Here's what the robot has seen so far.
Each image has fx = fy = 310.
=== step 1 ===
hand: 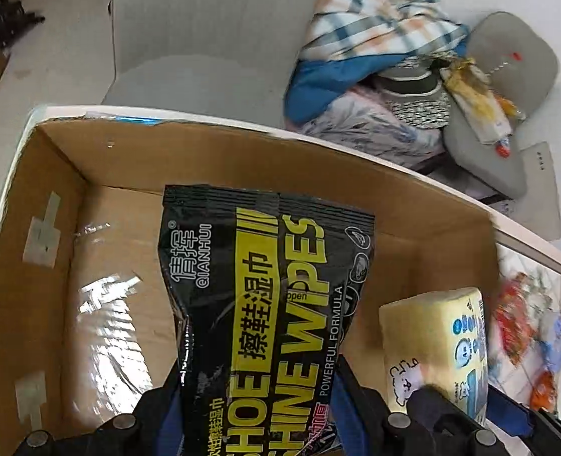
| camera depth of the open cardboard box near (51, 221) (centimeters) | 18 |
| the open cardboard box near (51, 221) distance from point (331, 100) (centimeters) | 72 |
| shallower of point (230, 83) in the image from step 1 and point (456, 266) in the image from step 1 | point (456, 266) in the image from step 1 |
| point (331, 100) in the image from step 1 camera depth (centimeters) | 75 |
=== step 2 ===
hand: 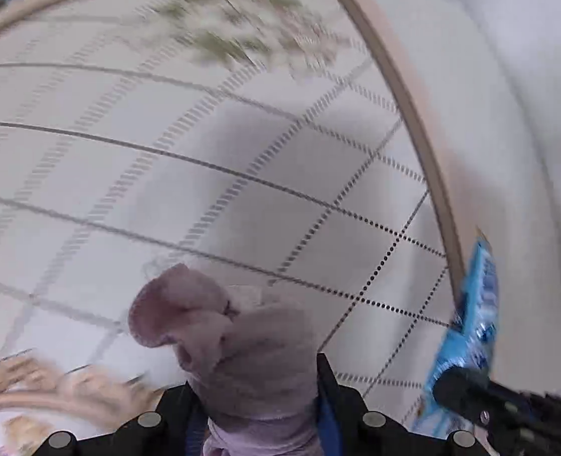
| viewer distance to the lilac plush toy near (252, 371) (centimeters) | 8 |
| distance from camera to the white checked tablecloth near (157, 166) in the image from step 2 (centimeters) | 18 |
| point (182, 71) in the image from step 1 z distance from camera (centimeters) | 59 |
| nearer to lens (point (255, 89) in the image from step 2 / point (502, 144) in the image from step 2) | point (255, 89) in the image from step 2 |
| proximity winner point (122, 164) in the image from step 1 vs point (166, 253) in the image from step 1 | point (166, 253) in the image from step 1 |
